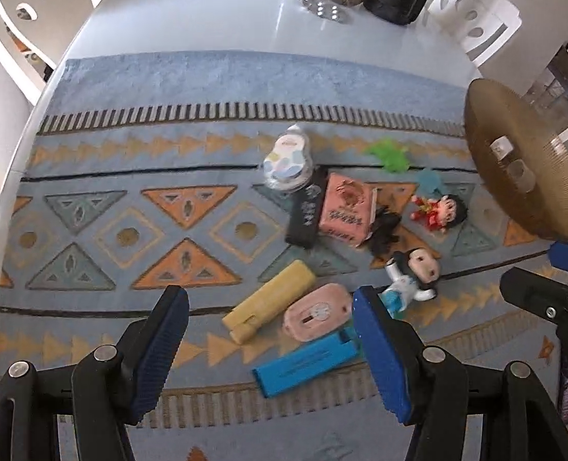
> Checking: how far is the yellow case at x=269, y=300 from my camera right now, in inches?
8.9 in.
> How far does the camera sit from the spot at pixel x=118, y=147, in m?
0.265 m.
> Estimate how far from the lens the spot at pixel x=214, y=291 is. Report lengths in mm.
232 mm.
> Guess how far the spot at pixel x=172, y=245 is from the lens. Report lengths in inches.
9.4 in.
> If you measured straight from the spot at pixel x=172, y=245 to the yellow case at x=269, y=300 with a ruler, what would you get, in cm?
8.7 cm.
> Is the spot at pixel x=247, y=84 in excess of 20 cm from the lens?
Yes.
